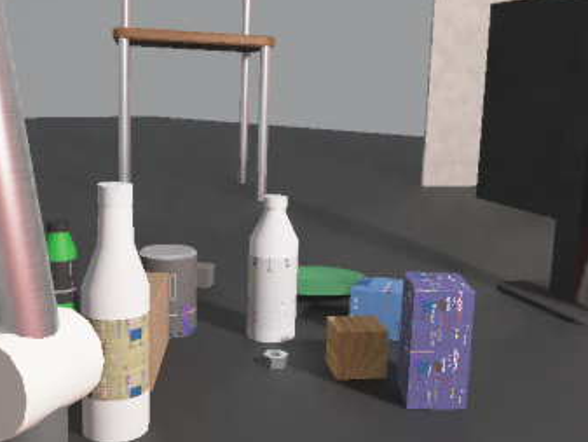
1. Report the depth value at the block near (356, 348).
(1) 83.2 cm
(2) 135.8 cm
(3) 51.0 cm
(1) 83.2 cm
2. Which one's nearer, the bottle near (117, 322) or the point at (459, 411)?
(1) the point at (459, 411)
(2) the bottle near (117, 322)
(2) the bottle near (117, 322)
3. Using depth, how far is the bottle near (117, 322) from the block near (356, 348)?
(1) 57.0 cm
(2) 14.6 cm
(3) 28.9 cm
(3) 28.9 cm
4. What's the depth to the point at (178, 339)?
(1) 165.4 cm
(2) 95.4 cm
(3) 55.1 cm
(2) 95.4 cm
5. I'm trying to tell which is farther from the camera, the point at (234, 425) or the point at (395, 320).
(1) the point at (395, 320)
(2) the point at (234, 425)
(1) the point at (395, 320)
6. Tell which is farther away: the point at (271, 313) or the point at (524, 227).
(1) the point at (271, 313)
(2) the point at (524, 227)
(2) the point at (524, 227)
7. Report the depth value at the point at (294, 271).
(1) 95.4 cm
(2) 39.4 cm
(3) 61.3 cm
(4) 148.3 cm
(1) 95.4 cm
